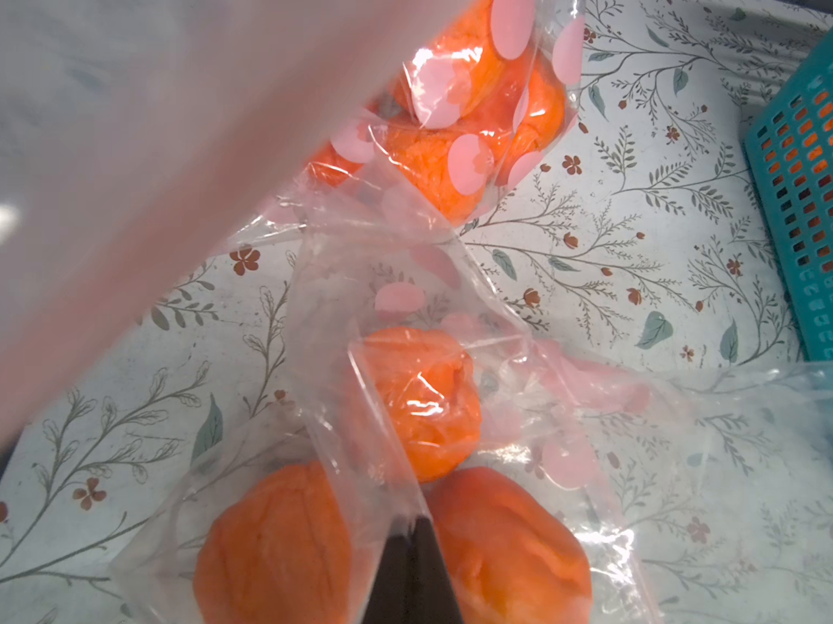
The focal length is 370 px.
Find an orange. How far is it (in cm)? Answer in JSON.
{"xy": [272, 575], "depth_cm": 13.0}
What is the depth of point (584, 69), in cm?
30.1
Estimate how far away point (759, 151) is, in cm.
29.6
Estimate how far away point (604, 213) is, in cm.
26.5
